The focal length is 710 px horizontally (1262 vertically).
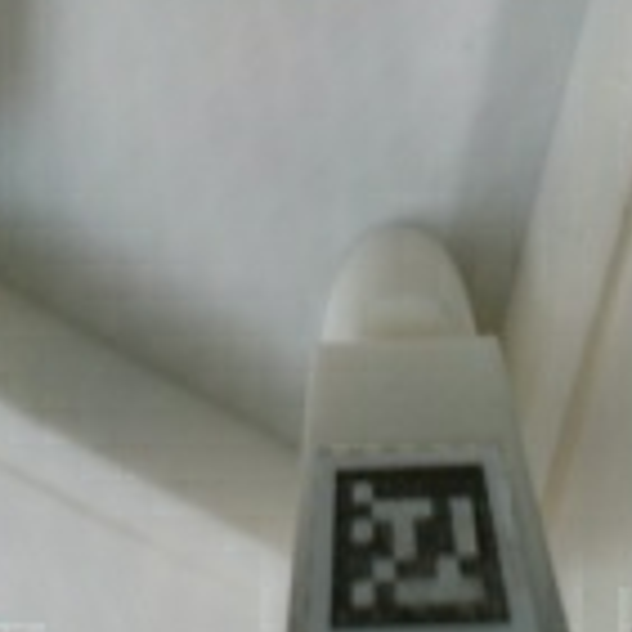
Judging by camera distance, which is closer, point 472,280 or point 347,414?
point 347,414

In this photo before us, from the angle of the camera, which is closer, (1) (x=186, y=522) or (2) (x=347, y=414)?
(2) (x=347, y=414)

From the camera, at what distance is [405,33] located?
0.445 feet

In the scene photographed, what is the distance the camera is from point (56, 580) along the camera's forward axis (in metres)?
0.14

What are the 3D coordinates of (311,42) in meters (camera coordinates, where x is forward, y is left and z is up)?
(0.137, 0.001, 0.029)

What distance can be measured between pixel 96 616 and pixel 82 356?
1.17 inches

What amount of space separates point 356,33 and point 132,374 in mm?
60

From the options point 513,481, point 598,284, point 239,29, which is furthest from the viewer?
point 239,29

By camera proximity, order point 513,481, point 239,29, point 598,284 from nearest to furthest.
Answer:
point 513,481, point 598,284, point 239,29

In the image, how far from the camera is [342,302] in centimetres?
13.5

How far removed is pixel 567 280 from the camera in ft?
0.38

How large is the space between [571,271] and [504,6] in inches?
1.35

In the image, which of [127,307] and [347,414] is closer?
[347,414]

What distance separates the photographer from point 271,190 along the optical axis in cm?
14.3

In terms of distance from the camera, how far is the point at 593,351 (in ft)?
0.39

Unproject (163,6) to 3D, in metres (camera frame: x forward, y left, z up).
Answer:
(0.137, 0.028, 0.033)

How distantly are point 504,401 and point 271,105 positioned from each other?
0.212 feet

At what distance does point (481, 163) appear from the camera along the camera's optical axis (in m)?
0.14

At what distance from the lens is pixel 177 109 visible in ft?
0.46

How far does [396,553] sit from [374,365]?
2.5cm

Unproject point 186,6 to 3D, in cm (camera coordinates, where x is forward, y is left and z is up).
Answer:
(13.7, 2.4, 3.3)

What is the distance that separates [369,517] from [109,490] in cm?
6.6

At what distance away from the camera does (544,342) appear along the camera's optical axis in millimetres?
121
